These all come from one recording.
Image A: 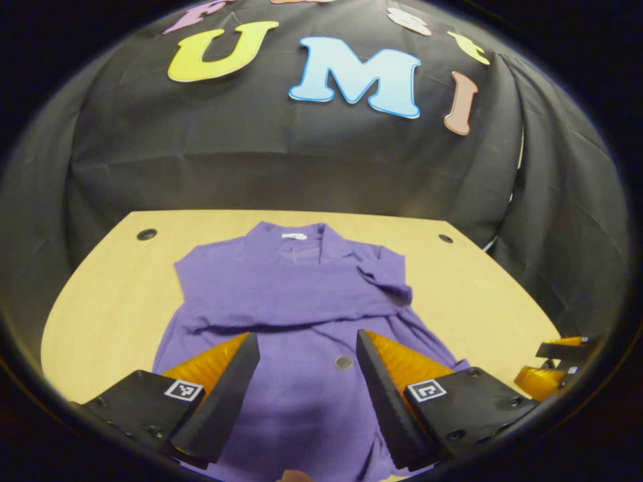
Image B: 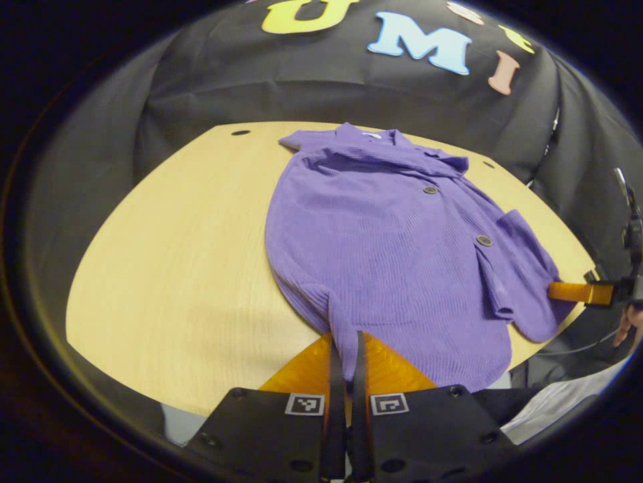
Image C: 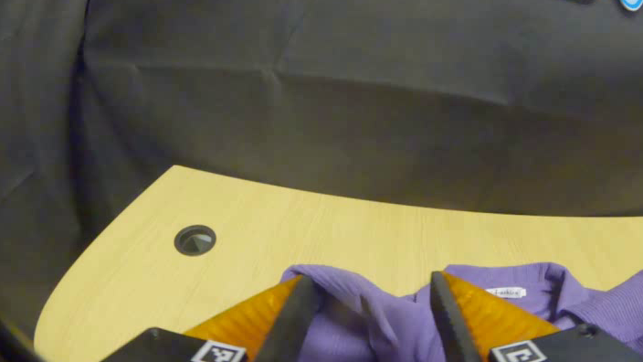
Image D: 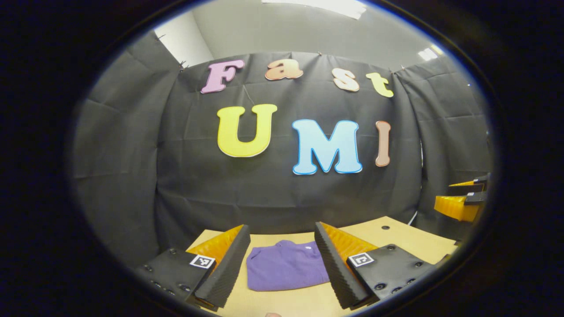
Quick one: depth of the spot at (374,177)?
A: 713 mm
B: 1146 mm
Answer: A
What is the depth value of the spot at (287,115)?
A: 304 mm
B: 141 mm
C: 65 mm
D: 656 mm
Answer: D
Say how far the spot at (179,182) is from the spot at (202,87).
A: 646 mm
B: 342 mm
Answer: A
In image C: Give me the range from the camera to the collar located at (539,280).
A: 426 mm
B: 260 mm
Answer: B
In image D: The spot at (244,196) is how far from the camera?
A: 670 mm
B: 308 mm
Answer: A
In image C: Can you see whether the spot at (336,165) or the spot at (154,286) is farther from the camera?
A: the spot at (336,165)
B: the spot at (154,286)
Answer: A
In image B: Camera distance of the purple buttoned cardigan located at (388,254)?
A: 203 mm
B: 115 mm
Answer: A
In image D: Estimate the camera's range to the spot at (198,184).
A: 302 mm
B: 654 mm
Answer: B
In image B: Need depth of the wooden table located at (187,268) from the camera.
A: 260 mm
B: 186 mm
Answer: B
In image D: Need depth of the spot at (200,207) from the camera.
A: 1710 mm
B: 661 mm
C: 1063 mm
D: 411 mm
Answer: B
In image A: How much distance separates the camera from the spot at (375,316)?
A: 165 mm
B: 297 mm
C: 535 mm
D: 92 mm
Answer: B
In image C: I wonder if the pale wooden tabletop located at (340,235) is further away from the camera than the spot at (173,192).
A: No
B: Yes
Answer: A
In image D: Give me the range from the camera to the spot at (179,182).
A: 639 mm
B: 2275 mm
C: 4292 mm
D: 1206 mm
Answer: A
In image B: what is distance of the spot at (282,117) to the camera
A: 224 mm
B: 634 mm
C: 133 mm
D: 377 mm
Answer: B
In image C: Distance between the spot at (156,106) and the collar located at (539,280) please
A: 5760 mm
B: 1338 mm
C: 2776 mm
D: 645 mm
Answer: D
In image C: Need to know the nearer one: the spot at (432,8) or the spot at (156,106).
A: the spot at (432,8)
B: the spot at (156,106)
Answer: A
